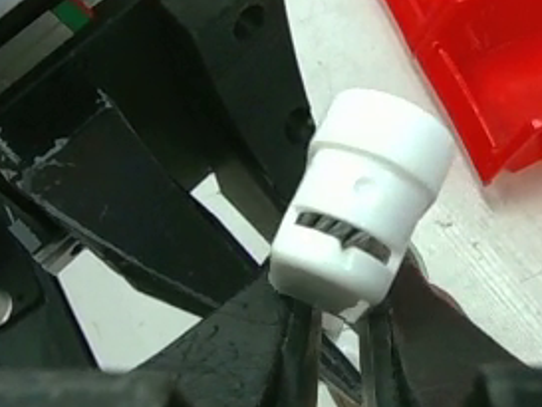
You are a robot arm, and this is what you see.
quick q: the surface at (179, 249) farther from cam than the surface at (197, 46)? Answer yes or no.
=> yes
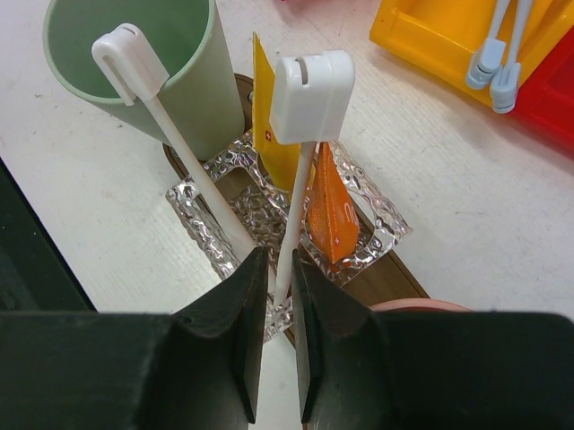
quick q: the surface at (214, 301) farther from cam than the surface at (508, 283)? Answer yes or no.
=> no
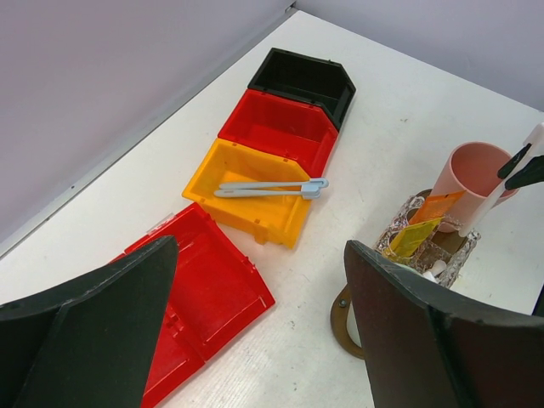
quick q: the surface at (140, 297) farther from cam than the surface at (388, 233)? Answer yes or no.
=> no
